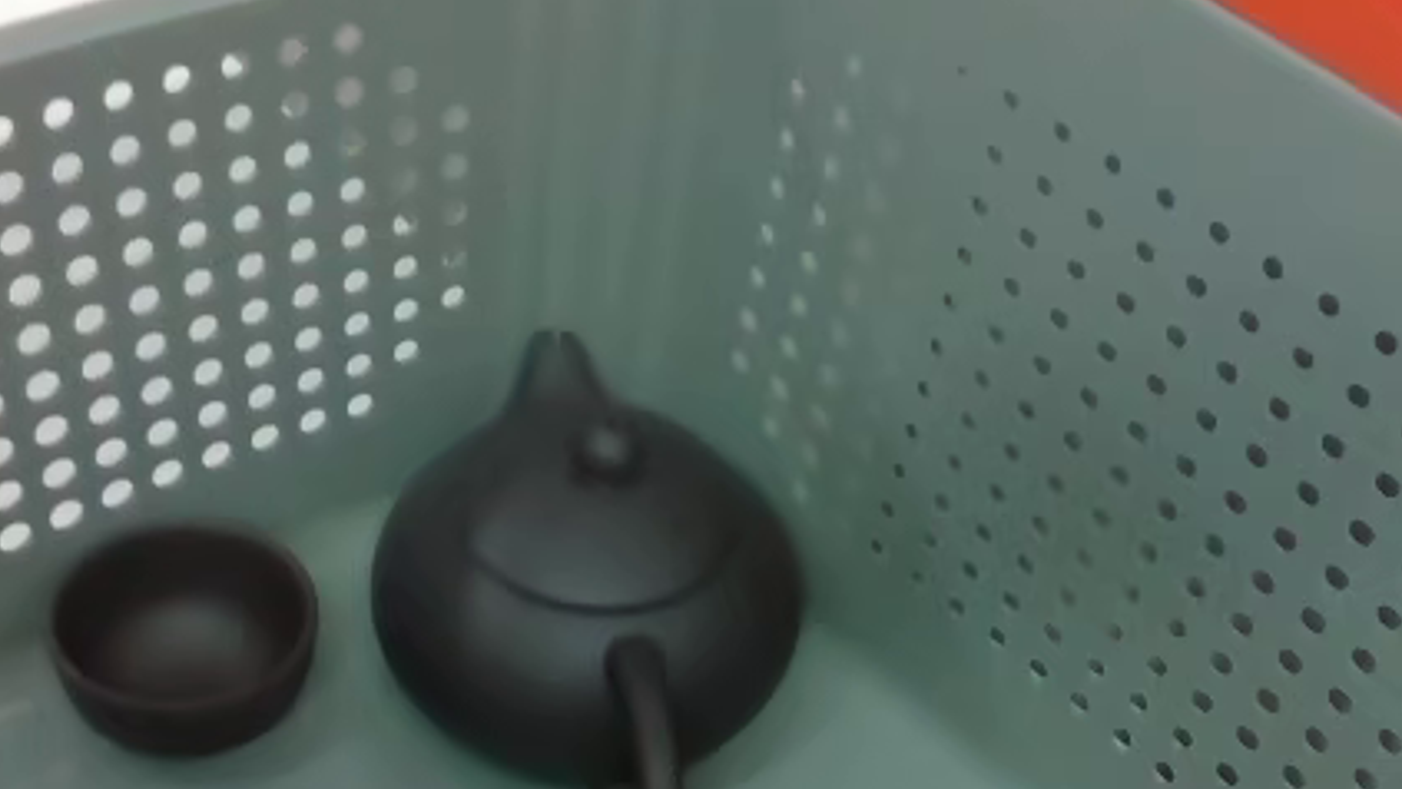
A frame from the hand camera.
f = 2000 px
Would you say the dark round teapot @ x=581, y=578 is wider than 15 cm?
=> No
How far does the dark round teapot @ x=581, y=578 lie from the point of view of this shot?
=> Around 35.9 cm
